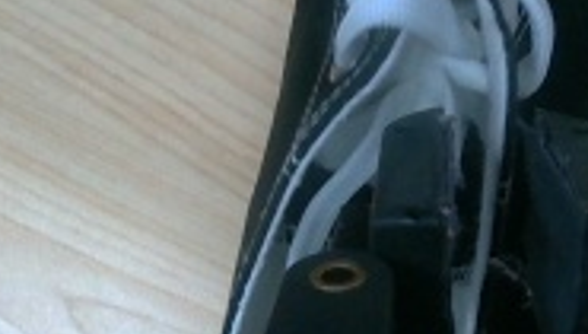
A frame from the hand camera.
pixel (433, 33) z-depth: 4.0 inches
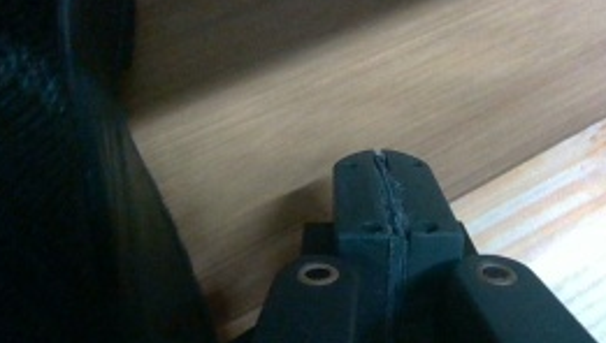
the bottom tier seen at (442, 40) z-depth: 5.8 inches
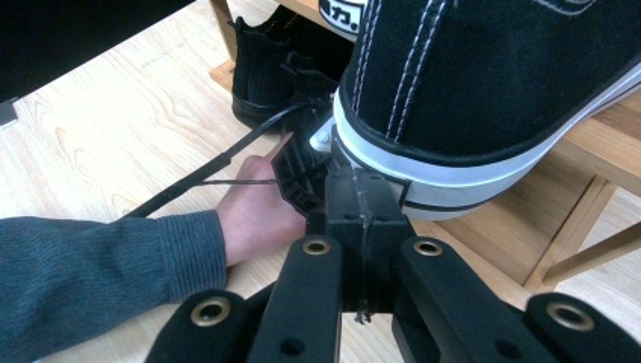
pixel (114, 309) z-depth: 9.4 inches
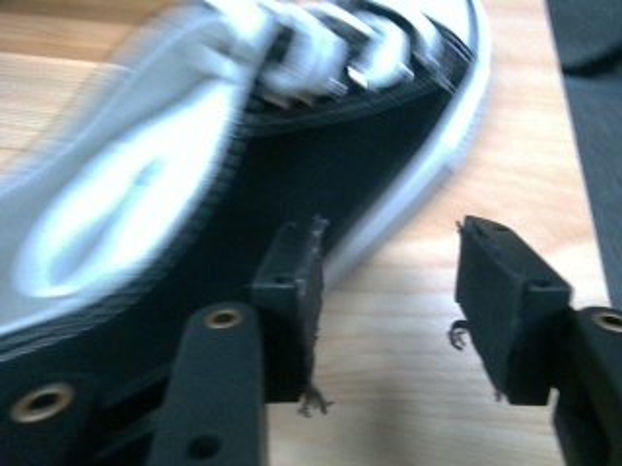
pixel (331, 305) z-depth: 5.9 inches
